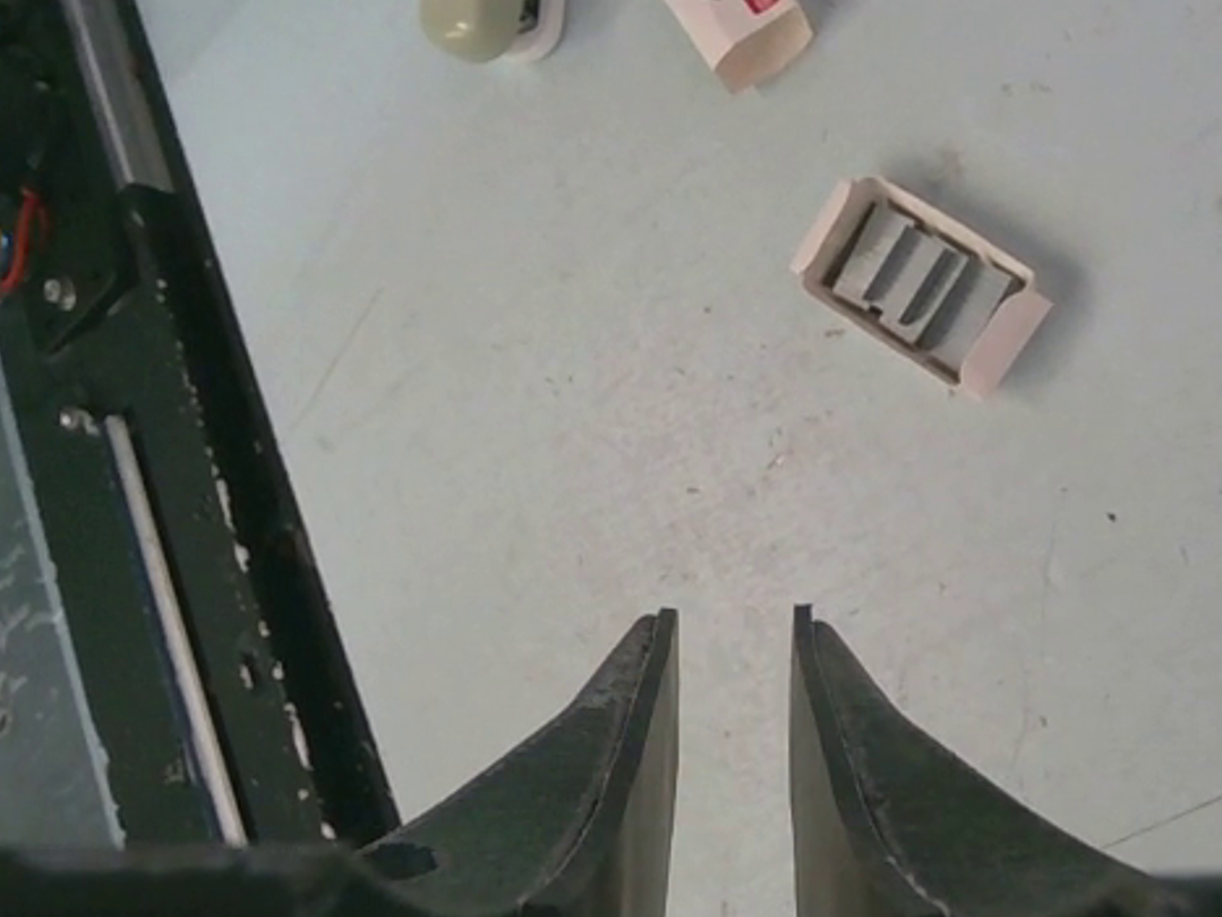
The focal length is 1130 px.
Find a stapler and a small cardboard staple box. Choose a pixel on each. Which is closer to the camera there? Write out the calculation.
Stapler: at (468, 9), depth ≈ 33.1 cm
Small cardboard staple box: at (967, 367), depth ≈ 27.6 cm
Compare the depths: 27.6 < 33.1
Closer to the camera: small cardboard staple box
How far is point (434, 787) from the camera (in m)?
0.385
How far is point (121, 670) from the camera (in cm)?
46.9
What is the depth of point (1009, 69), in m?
0.287
